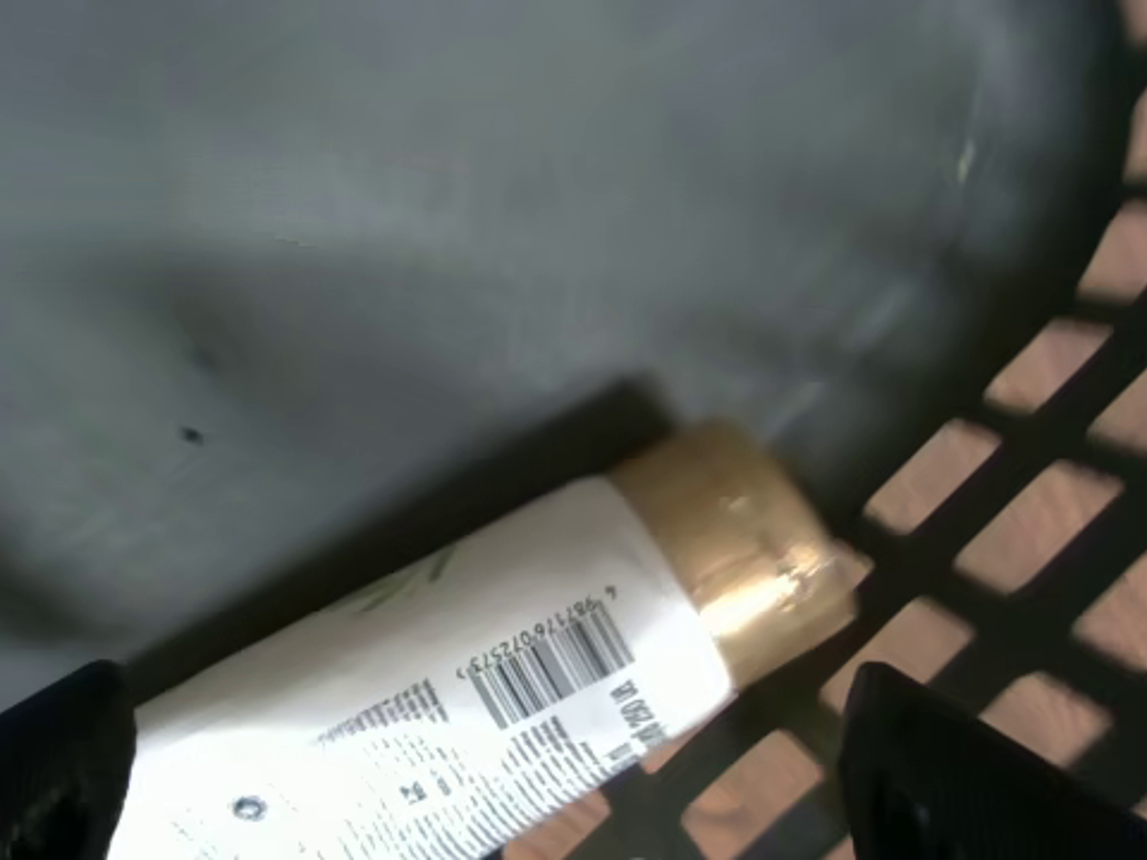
1. Check the length of the gold cap. I need it in cm. Reply in plain English.
I'd guess 4 centimetres.
2. With the gripper opened to 6.3 centimetres, will the gold cap fit between the fingers?
Yes
3. I'd like the distance from the camera to the gold cap. I need it in cm. Reply in plain English.
Maybe 13 centimetres.
